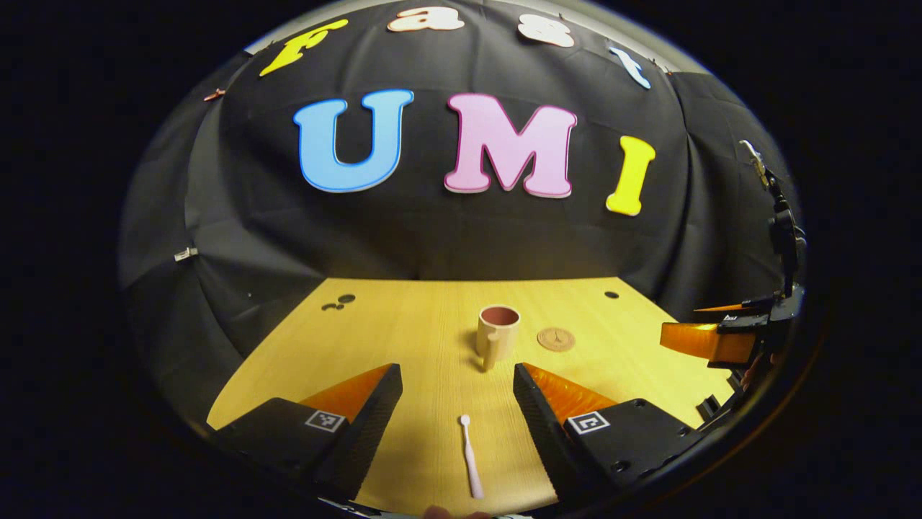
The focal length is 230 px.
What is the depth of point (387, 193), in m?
0.52
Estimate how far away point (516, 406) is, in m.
0.30
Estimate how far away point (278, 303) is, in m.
0.59
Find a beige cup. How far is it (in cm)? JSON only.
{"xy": [498, 336], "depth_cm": 35.3}
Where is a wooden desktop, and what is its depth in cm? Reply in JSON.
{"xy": [431, 324], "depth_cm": 51.6}
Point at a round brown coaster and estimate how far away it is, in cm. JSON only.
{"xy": [555, 338], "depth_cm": 46.7}
